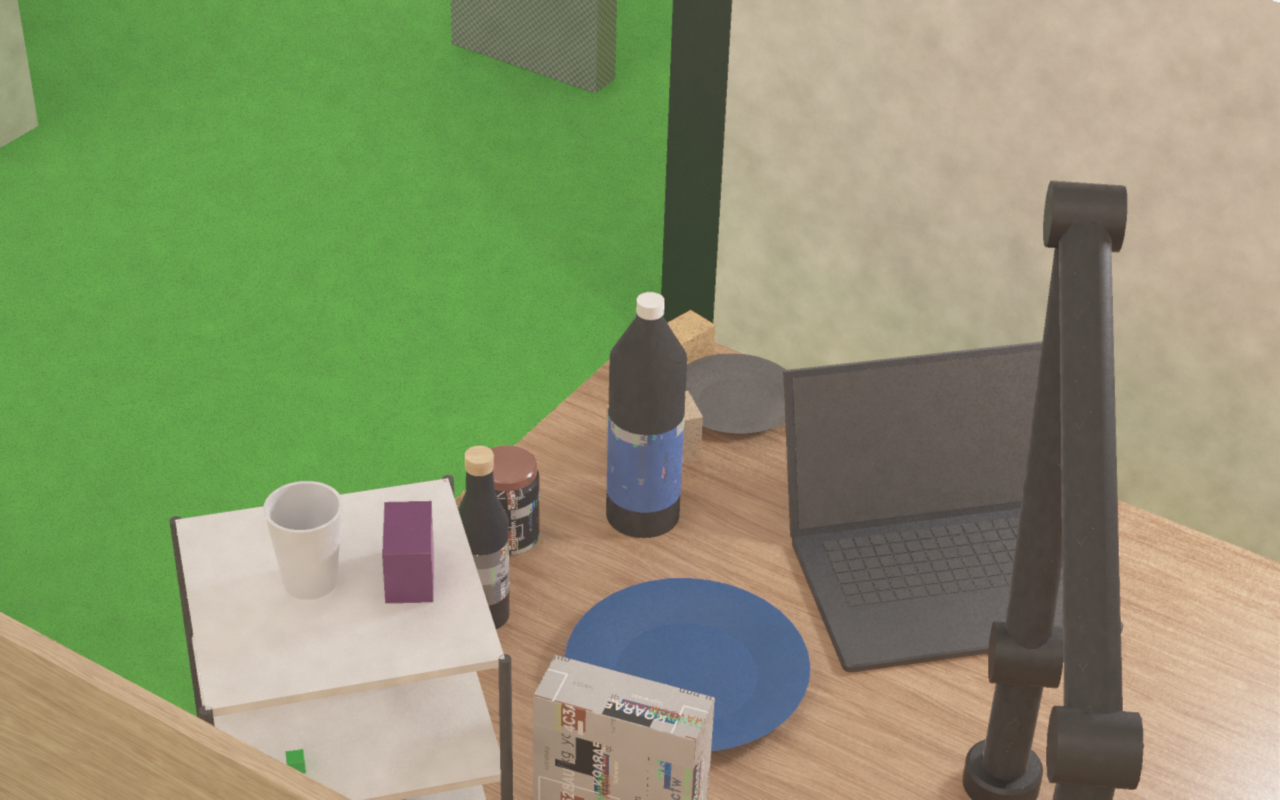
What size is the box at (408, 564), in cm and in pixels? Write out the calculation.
Actual span ~ 9.4 cm
Opposite edges: (408, 501), (408, 602)
Span in the image = 602 - 501 = 101 px
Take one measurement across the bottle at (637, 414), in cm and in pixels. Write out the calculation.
Actual span ~ 8.6 cm
Opposite edges: (608, 414), (684, 415)
Span in the image = sqrt((684 - 608)**2 + (415 - 414)**2) = 76 px
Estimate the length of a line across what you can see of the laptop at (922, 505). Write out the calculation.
Actual span ~ 35.8 cm
Opposite edges: (906, 356), (940, 659)
Span in the image = sqrt((940 - 906)**2 + (659 - 356)**2) = 305 px
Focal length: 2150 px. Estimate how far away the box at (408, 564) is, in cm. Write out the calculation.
Depth = focal length * actual span / span in the image = 2150 * 9.4 / 101 = 200.1 cm
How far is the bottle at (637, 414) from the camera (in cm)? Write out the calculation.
Depth = focal length * actual span / span in the image = 2150 * 8.6 / 76 = 243.3 cm
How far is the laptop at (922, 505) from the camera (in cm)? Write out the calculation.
Depth = focal length * actual span / span in the image = 2150 * 35.8 / 305 = 252.4 cm
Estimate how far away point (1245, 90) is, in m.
2.448
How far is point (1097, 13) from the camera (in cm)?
250.0
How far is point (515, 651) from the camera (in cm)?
237.9
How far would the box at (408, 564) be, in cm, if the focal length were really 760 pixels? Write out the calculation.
Depth = focal length * actual span / span in the image = 760 * 9.4 / 101 = 70.7 cm
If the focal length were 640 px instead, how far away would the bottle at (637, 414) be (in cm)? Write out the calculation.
Depth = focal length * actual span / span in the image = 640 * 8.6 / 76 = 72.4 cm
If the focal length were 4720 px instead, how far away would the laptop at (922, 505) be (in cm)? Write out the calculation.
Depth = focal length * actual span / span in the image = 4720 * 35.8 / 305 = 554.0 cm
